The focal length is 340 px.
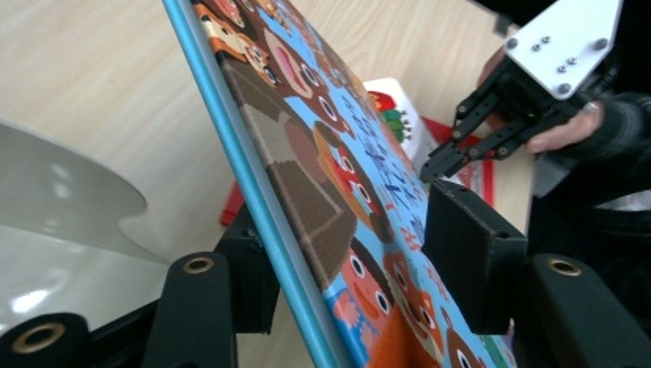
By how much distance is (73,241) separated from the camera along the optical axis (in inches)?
9.43

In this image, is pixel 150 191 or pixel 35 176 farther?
pixel 150 191

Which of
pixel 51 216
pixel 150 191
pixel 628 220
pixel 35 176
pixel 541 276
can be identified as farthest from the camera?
pixel 628 220

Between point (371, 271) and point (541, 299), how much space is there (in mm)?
35

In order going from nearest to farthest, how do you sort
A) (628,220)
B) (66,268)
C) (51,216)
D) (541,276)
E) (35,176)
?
(541,276)
(35,176)
(51,216)
(66,268)
(628,220)

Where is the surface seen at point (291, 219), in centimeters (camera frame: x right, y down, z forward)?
(-0.7, 0.7, 6.7)

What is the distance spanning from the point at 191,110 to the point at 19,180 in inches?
7.08

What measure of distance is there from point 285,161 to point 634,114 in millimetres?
400

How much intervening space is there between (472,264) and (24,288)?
0.275m

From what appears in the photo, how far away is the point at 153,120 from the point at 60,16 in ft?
0.458

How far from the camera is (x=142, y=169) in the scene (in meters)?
0.276

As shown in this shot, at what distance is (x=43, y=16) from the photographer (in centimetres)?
31.0

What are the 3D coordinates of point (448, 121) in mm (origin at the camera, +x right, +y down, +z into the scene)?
(141, -71, 387)

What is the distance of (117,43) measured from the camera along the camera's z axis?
1.046 ft

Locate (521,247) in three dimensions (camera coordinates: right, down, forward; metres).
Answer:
(0.042, 0.014, 0.073)

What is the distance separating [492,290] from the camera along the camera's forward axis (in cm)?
7.6

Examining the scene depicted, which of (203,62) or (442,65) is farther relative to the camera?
(442,65)

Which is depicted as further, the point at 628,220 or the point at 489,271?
the point at 628,220

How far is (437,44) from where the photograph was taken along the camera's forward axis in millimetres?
441

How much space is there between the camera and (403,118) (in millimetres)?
341

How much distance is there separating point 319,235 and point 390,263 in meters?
0.034

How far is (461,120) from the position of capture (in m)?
0.295

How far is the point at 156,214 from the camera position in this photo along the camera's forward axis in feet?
0.866
